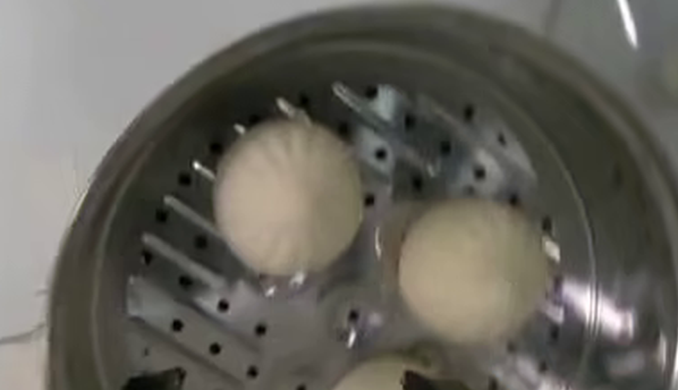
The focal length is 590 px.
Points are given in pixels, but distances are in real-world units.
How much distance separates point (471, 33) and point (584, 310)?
0.187 meters

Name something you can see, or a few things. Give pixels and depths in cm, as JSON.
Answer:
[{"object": "buns", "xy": [290, 195], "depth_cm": 27.0}]

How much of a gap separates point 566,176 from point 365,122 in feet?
0.372

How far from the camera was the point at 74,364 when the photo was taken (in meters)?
0.268

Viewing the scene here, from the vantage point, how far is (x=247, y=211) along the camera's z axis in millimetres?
273

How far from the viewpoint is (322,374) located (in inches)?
13.04

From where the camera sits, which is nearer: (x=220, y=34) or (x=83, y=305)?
(x=83, y=305)

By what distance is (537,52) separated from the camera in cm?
26.1

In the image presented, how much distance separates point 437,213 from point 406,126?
5.1 centimetres

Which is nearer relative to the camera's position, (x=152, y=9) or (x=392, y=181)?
(x=392, y=181)

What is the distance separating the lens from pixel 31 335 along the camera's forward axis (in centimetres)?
42.9

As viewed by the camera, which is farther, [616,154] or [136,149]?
[616,154]

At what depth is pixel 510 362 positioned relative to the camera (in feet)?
1.151

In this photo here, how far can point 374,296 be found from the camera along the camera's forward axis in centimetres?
33.3

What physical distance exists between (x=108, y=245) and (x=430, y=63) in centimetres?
19.4

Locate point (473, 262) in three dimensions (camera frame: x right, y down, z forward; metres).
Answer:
(0.064, 0.033, 0.294)

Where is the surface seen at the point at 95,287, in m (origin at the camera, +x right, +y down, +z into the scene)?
(-0.126, 0.047, 0.288)

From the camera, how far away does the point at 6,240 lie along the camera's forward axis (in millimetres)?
418
